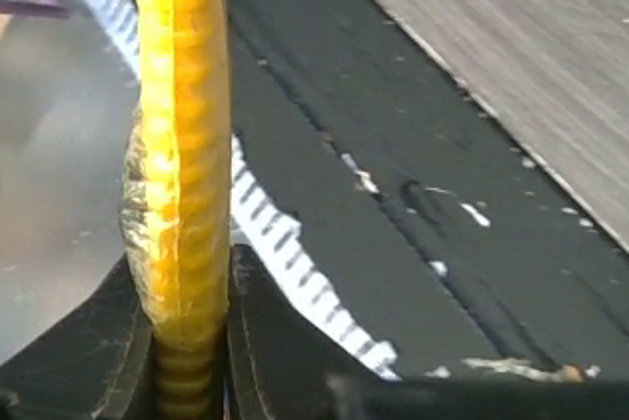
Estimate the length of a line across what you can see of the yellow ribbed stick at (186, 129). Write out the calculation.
Real span ≈ 1.0 cm
Edge pixels: (140, 131), (230, 128)
Span in the image = √((230 − 140)² + (131 − 128)²) = 90 px
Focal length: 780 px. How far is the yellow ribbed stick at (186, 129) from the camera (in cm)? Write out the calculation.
Distance from the camera = focal length × real span / span in the image = 780 × 1.0 / 90 = 8.7 cm
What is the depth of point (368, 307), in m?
0.347
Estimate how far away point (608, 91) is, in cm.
28.2
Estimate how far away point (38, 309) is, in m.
0.523
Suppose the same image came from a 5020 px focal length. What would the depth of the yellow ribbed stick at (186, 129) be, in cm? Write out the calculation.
Distance from the camera = focal length × real span / span in the image = 5020 × 1.0 / 90 = 55.8 cm
